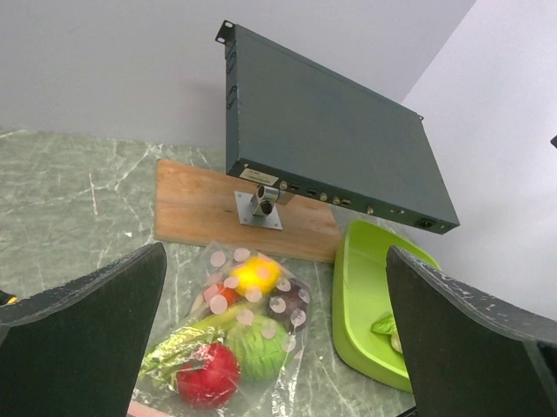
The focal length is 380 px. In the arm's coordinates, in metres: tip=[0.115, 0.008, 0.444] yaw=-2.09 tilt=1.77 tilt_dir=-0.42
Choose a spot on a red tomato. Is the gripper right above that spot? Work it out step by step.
Red tomato: at (207, 383)
Spot straight below the gripper: below the picture
Offset right in the picture ≈ 0.084 m
Offset up in the picture ≈ 0.132 m
Picture right, in the arm's axes = (cos(yaw), sin(yaw)) = (cos(-2.09), sin(-2.09)) = (-0.496, -0.868)
Picture up, in the arm's axes = (-sin(yaw), cos(yaw)) = (0.868, -0.496)
Move = offset right * picture right + offset up * picture up = 0.084 * (-0.496, -0.868) + 0.132 * (0.868, -0.496) = (0.073, -0.138) m
Goal = tip + move = (0.115, 0.008) + (0.073, -0.138) = (0.188, -0.130) m
Distance to move = sqrt(0.073^2 + (-0.138)^2) = 0.156 m
Lined up (within 0.02 m)? 0.156 >= 0.02, so no
